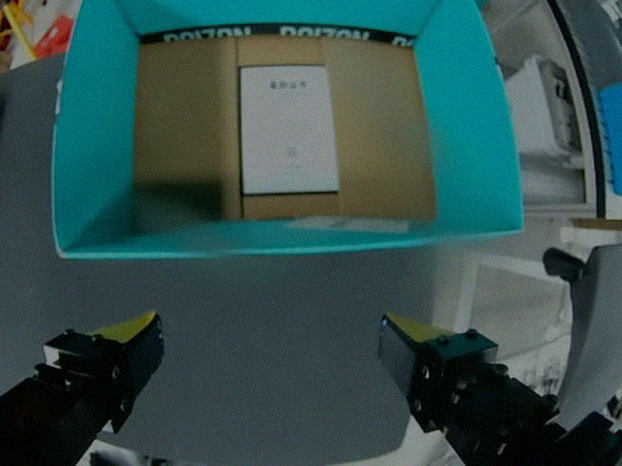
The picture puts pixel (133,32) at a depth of 27 centimetres.
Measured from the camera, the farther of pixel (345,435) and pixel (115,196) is pixel (345,435).
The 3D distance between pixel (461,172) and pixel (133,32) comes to 44 centimetres.
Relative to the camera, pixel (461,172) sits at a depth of 31 centimetres.
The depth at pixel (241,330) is 35 centimetres.
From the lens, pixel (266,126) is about 34 centimetres away.
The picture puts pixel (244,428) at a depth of 36 centimetres.
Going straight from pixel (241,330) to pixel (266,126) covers 25 centimetres.
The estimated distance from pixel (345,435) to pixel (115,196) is 46 centimetres.
